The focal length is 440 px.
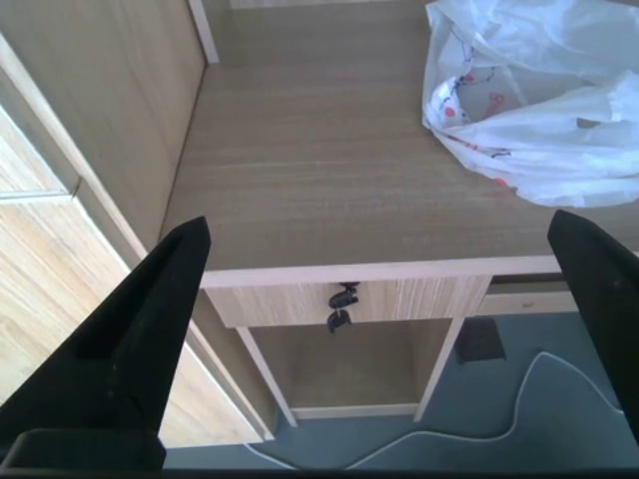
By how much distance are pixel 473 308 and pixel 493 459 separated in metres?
0.612

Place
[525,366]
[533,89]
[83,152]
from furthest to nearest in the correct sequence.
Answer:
[525,366], [533,89], [83,152]

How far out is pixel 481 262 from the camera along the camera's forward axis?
38.4cm

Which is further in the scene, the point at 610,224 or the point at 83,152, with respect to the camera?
the point at 610,224

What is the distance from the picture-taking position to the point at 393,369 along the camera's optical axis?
90.8 cm

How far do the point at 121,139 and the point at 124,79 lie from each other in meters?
0.053

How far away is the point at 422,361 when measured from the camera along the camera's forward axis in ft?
2.612

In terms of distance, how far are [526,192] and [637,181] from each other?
0.103 metres

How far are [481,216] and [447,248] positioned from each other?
0.052 meters

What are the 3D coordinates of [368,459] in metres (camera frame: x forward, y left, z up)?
(0.933, -0.107, -0.480)

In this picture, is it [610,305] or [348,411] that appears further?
[348,411]

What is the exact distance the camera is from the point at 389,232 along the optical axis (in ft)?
1.329

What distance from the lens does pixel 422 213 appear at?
16.37 inches

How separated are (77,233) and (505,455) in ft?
3.101

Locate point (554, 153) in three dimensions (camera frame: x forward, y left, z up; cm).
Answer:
(39.5, -21.8, 7.9)

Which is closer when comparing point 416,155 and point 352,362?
point 416,155

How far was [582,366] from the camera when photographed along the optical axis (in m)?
1.011

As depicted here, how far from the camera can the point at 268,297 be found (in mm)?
454

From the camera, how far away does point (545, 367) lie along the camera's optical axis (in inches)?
40.05

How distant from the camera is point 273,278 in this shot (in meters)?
0.400

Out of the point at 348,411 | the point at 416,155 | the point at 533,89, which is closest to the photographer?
the point at 416,155

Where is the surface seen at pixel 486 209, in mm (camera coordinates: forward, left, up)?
(414, -162, 28)

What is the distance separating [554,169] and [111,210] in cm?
38.5
